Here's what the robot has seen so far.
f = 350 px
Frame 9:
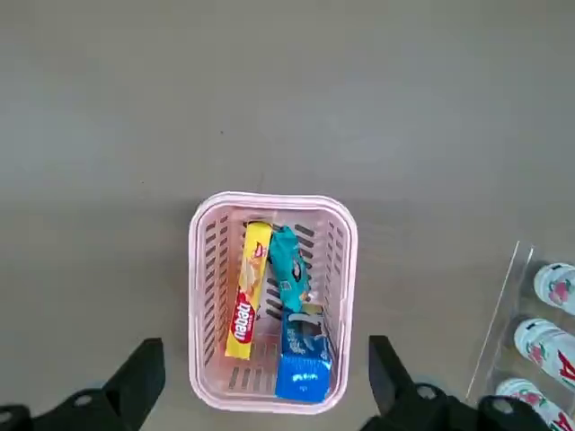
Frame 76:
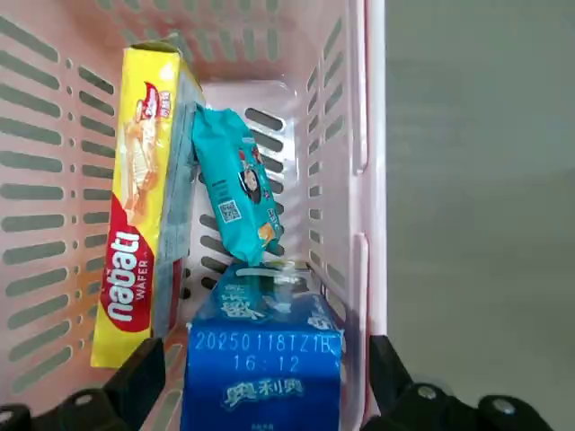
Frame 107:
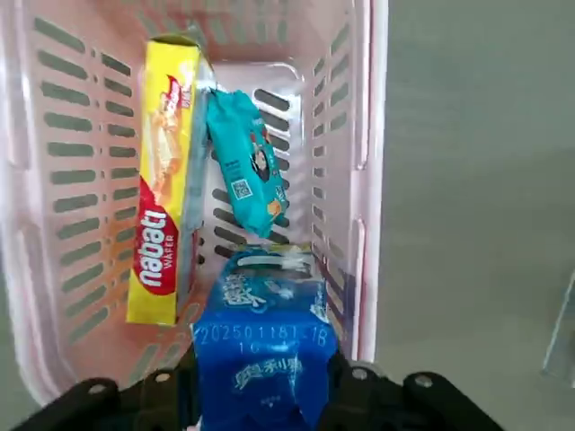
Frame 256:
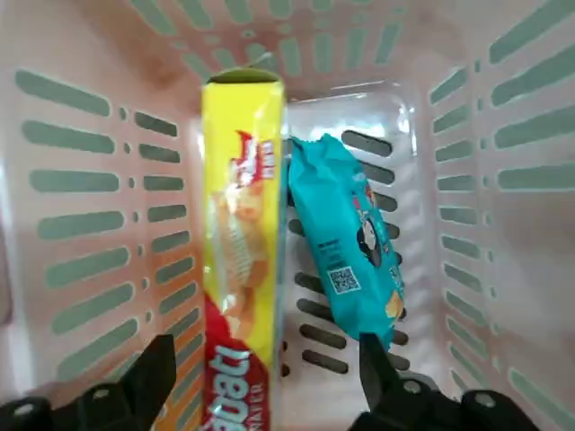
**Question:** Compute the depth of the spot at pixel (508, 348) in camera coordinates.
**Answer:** 149 millimetres

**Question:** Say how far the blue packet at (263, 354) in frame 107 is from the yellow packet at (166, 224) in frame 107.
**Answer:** 142 millimetres

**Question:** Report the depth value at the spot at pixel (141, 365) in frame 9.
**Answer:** 121 millimetres

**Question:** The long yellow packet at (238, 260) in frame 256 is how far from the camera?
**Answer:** 141 millimetres

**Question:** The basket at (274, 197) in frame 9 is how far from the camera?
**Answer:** 404 millimetres

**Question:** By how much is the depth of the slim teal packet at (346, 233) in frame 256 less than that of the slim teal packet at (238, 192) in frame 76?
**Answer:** 71 millimetres

